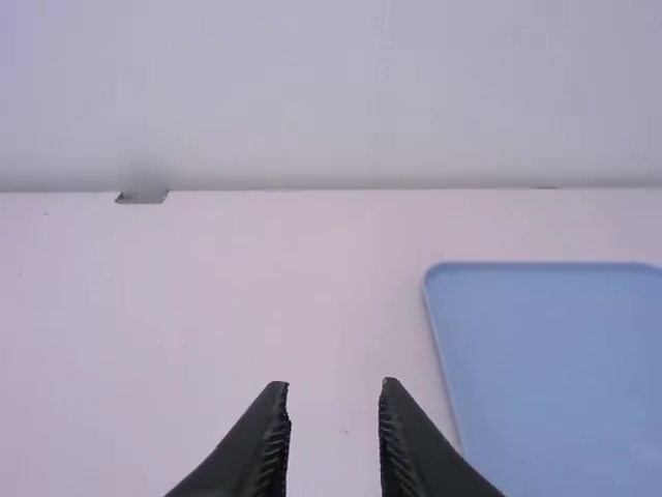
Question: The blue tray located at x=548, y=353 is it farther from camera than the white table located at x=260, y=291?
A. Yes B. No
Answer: B.

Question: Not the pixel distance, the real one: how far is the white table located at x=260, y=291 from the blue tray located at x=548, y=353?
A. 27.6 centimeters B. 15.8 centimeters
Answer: A.

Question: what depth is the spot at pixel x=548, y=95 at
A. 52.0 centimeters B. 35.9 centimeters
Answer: A.

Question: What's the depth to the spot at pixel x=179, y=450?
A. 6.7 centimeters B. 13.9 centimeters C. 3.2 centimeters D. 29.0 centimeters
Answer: D.

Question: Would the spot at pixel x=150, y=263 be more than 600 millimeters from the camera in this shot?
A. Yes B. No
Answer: B.

